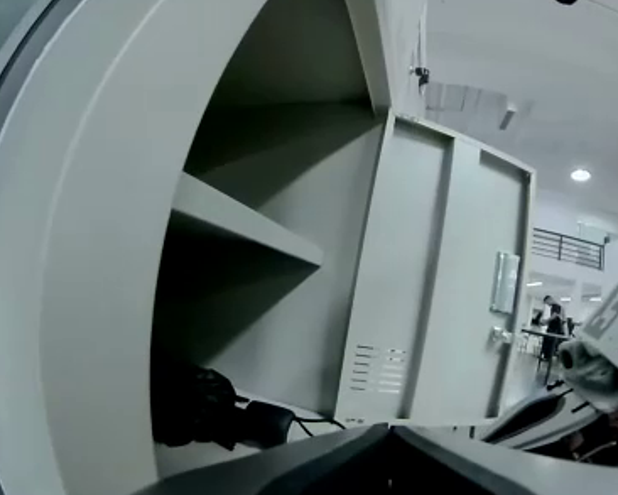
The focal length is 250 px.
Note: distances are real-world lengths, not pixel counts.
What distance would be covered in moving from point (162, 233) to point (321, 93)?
1.219 feet

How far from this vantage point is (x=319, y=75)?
12.70 inches

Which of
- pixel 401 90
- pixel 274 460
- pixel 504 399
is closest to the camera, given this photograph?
pixel 274 460

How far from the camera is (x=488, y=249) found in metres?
0.303

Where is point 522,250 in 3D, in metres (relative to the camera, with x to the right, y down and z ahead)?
(0.311, -0.009, 0.293)

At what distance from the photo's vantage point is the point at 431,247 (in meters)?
0.300

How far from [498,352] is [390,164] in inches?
12.31

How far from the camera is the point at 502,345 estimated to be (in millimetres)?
278

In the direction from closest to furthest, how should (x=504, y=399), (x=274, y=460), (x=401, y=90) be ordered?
(x=274, y=460)
(x=504, y=399)
(x=401, y=90)

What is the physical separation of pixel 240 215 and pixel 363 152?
0.729 feet

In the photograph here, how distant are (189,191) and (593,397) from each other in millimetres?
281

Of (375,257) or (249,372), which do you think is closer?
(375,257)

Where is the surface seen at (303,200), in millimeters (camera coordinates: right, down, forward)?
(-9, -65, 363)

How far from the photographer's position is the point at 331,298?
318mm

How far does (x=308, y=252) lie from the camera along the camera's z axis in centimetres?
29.6

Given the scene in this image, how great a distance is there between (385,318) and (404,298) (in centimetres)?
3.5

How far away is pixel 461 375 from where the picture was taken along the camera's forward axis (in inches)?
10.70

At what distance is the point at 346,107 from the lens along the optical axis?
0.369 metres

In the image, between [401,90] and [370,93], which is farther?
[401,90]

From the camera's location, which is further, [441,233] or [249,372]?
[249,372]

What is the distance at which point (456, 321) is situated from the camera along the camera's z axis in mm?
284

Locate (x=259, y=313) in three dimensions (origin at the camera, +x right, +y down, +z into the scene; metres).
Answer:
(-0.071, 0.089, 0.356)

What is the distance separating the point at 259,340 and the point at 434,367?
0.243 metres
